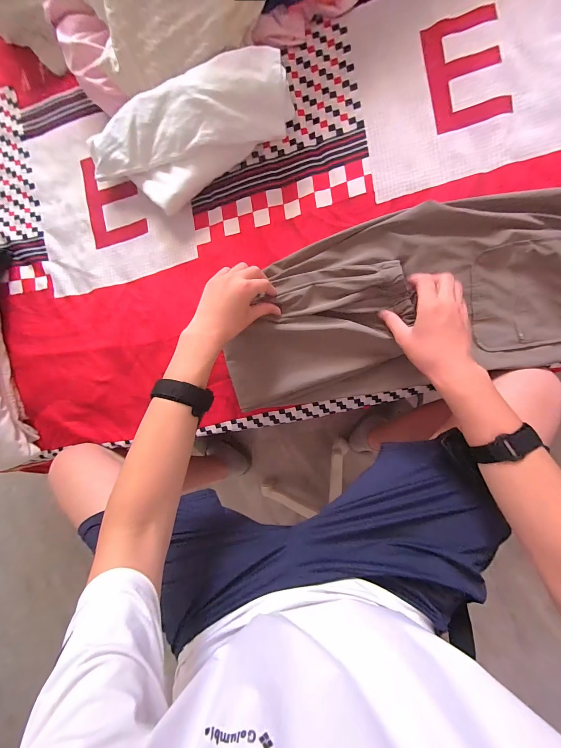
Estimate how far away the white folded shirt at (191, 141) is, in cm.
44.3
